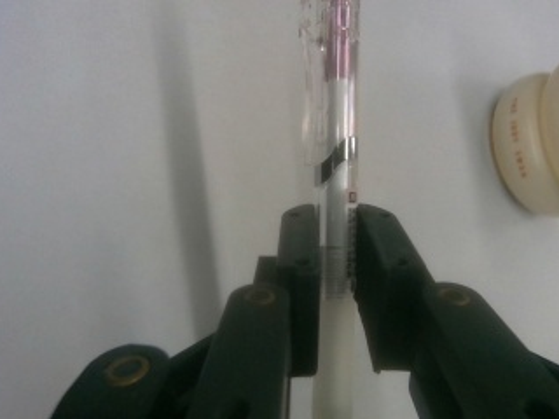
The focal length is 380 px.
[request] What depth does the camera see the pen @ (334,105) at, in centimeters?
[reply] 8.2
[request] In three-dimensional space, how far apart are the point at (493,75) and the pen @ (334,105), in centimeters?
[reply] 25.0
[request] Who's closer to the camera, the point at (20,156) or the point at (254,84)?
[reply] point at (20,156)
